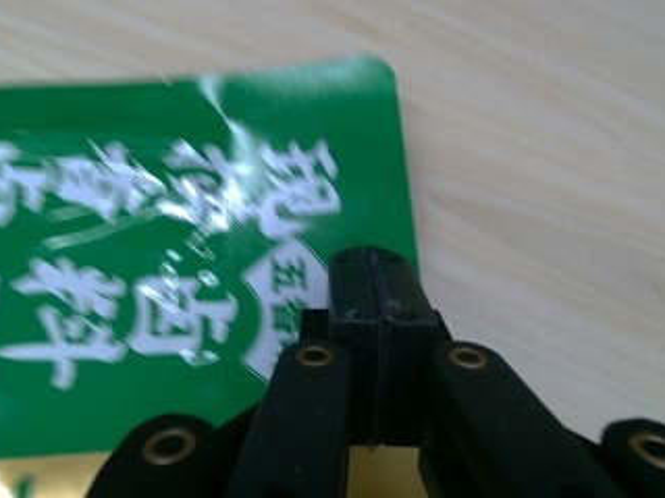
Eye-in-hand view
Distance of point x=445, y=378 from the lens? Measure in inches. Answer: 3 in
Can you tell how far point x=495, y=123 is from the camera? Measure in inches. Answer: 6 in
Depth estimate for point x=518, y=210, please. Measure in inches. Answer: 6 in
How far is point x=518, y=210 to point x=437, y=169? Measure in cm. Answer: 3 cm
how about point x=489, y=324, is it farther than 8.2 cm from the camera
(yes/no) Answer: yes
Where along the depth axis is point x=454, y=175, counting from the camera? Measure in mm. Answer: 149 mm
